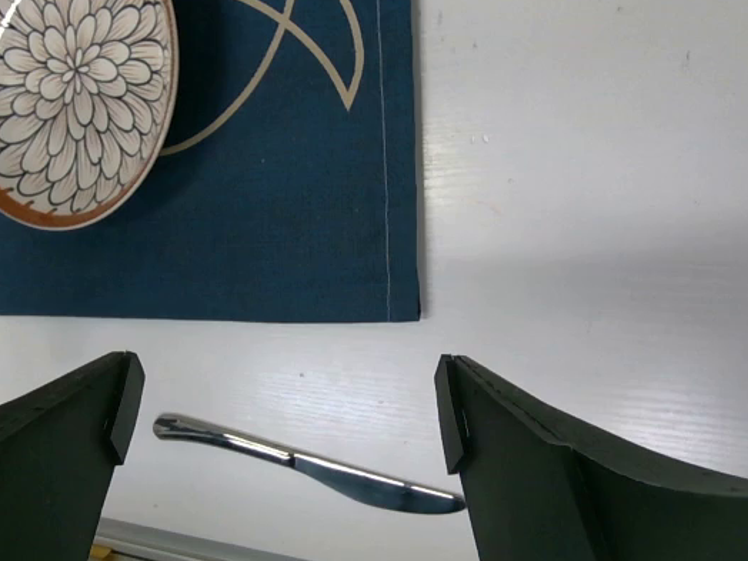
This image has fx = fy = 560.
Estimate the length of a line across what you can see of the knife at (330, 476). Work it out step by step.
Real span ~ 21.6 cm
Endpoints: (155, 425), (455, 512)
Apparent span = sqrt((455 - 155)**2 + (512 - 425)**2) = 312 px
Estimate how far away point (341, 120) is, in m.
0.309
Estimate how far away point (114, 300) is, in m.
0.401
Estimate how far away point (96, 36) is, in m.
0.355
